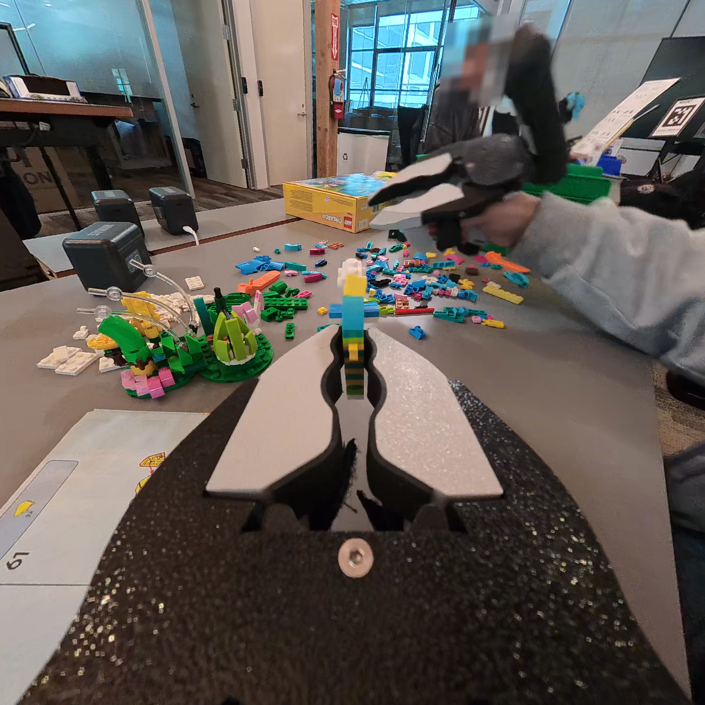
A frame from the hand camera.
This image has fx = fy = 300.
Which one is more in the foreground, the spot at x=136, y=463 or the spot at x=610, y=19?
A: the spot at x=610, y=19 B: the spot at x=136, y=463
B

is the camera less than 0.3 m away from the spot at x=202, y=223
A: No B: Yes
A

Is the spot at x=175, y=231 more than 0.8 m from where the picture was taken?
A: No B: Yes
A

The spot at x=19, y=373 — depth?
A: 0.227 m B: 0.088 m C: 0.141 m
A

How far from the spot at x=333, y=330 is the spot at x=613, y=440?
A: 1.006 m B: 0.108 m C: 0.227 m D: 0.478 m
C

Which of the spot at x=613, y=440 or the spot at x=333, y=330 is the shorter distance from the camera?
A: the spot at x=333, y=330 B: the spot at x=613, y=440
A

